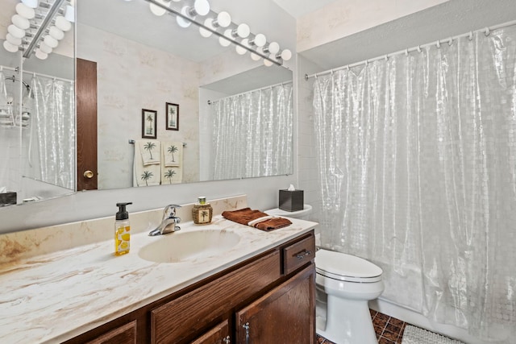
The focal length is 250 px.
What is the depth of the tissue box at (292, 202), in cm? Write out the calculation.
Edge pixels: (278, 200), (304, 200)
Physical span ≈ 17.6 cm
Span in the image = 304 - 278 = 26 px
Depth = focal length × physical span / span in the image = 250 × 17.6 / 26 = 169.2 cm
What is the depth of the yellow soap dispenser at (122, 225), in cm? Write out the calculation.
Edge pixels: (124, 202), (121, 255)
Physical span ≈ 17.8 cm
Span in the image = √((124 - 121)² + (255 - 202)²) = 53 px
Depth = focal length × physical span / span in the image = 250 × 17.8 / 53 = 84.0 cm
